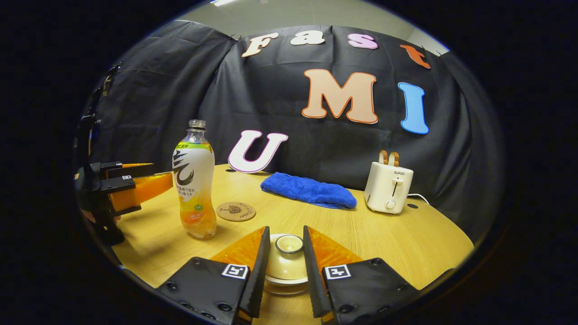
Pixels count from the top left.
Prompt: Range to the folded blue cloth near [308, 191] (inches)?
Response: 20.9 inches.

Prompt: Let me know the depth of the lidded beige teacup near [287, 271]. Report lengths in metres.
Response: 0.096 metres.

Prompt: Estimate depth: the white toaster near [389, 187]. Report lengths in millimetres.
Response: 382 millimetres.

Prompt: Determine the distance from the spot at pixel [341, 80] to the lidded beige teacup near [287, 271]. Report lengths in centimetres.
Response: 92.0 centimetres.

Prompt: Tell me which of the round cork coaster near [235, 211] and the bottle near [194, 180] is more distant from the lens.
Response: The round cork coaster.

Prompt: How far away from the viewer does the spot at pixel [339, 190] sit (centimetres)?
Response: 51.1 centimetres.

